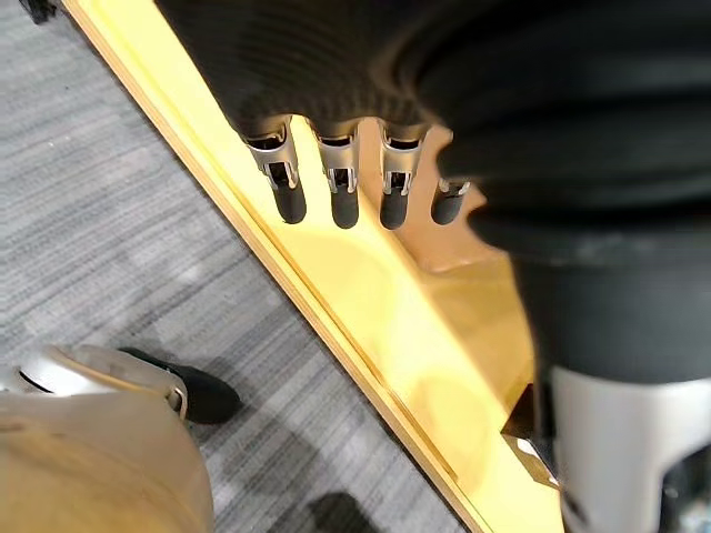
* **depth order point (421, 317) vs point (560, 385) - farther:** point (421, 317)
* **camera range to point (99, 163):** 49.1 centimetres
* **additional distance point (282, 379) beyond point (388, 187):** 38.8 centimetres
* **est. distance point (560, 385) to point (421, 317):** 38.2 centimetres
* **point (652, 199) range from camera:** 4.5 centimetres
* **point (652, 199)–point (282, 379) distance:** 55.4 centimetres
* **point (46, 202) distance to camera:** 45.8 centimetres
